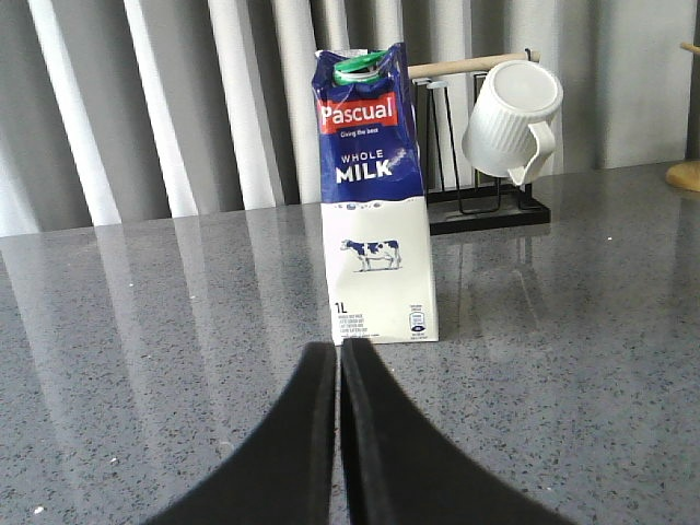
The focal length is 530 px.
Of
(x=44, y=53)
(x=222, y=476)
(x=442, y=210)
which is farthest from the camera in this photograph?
(x=44, y=53)

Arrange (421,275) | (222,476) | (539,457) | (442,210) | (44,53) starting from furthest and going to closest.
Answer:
(44,53)
(442,210)
(421,275)
(539,457)
(222,476)

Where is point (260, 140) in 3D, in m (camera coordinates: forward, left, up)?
(0.740, 0.124, 0.135)

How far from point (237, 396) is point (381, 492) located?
29.8 centimetres

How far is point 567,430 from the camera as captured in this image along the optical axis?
283mm

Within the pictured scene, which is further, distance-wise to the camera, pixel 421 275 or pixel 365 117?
pixel 421 275

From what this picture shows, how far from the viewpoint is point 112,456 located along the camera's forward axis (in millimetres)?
305

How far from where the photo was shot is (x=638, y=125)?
74.9 centimetres

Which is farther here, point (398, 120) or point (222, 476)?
point (398, 120)

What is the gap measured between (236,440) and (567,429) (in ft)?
0.59

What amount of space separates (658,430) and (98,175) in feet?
2.37

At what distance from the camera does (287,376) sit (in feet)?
1.17

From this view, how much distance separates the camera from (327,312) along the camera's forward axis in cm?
43.7

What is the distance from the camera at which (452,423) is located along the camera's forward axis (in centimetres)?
29.8

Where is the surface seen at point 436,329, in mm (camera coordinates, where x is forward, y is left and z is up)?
(374, -60, -64)

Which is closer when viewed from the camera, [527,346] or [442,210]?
[527,346]

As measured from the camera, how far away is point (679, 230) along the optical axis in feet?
1.70

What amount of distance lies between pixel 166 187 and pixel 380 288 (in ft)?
1.67

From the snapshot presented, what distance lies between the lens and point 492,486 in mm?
64

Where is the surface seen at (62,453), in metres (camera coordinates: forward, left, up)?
(0.313, 0.166, -0.124)

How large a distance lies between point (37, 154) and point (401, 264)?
65.3 cm

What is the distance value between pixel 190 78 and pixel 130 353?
44.0 centimetres

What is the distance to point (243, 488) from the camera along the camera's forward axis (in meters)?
0.06
